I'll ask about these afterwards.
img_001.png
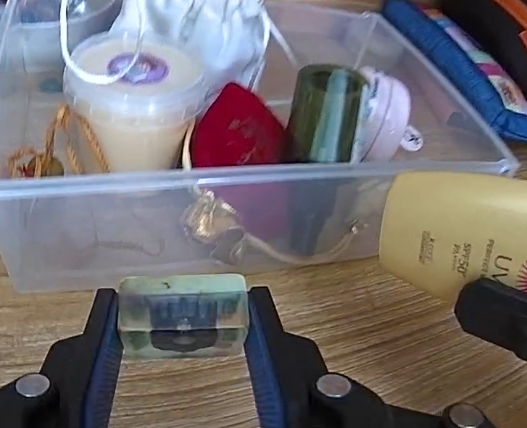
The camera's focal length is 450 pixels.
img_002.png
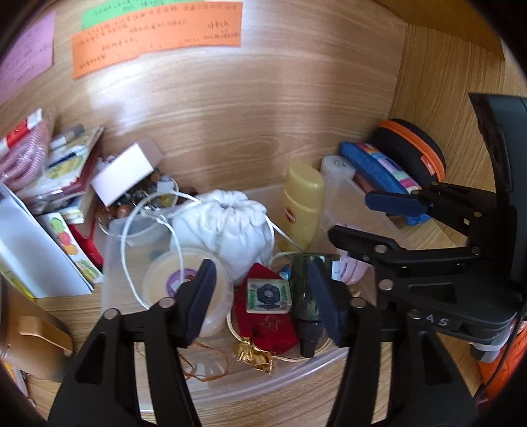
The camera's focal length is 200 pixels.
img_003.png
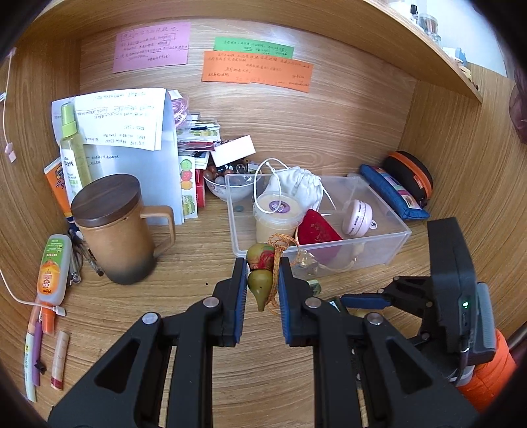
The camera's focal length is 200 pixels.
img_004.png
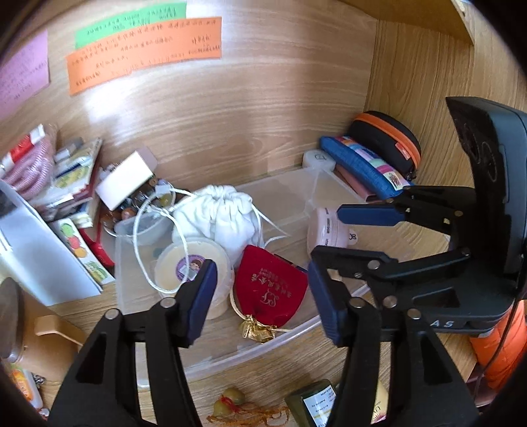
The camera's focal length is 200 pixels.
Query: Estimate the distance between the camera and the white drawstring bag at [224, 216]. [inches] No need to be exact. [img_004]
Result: 6 inches
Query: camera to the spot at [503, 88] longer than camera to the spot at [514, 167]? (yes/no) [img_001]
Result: yes
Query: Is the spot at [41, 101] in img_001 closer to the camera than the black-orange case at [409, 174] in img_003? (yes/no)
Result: yes
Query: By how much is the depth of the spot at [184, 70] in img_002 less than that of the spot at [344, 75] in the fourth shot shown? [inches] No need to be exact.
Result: 5 inches
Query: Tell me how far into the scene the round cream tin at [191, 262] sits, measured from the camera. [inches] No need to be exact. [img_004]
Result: 6 inches
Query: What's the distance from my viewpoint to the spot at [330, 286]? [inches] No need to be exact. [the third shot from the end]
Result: 3 inches
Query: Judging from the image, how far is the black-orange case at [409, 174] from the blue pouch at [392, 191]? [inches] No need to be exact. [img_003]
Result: 3 inches
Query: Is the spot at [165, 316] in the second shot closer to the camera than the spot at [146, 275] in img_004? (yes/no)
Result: yes
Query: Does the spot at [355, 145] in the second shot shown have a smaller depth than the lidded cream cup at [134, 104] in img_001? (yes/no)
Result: no
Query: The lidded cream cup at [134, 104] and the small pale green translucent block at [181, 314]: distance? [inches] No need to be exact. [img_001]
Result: 4 inches
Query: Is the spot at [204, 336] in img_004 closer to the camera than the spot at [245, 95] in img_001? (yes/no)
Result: yes
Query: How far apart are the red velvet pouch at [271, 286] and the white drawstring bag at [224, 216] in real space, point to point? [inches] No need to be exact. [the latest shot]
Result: 3 inches
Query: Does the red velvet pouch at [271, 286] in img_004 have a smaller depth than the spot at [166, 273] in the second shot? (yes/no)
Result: no
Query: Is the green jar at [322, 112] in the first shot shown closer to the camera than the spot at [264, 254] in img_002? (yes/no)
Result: no
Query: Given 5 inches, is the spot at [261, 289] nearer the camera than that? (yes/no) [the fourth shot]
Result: no
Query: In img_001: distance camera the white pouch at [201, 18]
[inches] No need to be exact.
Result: 8 inches
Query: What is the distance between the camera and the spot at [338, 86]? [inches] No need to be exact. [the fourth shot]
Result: 12 inches
